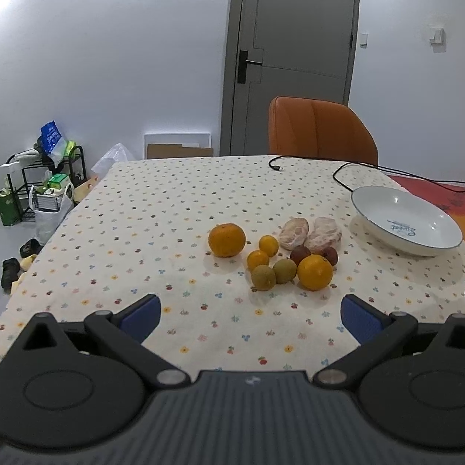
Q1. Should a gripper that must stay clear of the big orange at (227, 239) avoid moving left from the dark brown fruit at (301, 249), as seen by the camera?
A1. Yes

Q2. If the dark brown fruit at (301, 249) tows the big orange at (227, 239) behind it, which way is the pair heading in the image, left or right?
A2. Right

